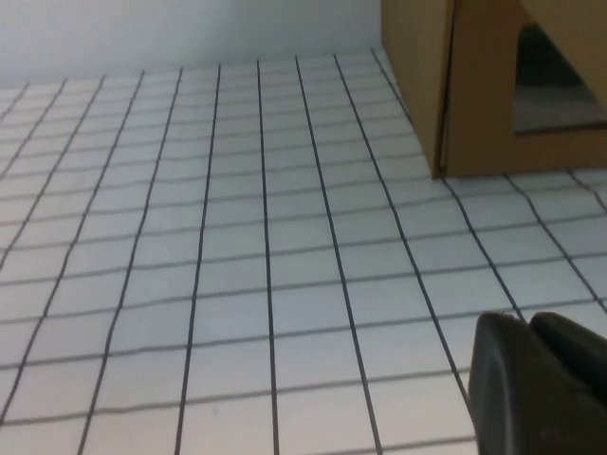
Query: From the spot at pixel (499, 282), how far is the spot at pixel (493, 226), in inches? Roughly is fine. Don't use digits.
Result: two inches
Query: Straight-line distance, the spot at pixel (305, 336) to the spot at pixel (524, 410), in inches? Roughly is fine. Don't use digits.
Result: ten inches
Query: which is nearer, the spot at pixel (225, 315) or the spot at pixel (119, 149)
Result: the spot at pixel (225, 315)
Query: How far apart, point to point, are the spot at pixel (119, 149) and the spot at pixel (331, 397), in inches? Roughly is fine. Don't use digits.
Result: fourteen inches
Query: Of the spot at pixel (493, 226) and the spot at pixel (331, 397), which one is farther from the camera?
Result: the spot at pixel (493, 226)
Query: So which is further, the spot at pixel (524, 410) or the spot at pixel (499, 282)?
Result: the spot at pixel (499, 282)
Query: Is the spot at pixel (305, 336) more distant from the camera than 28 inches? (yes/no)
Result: no
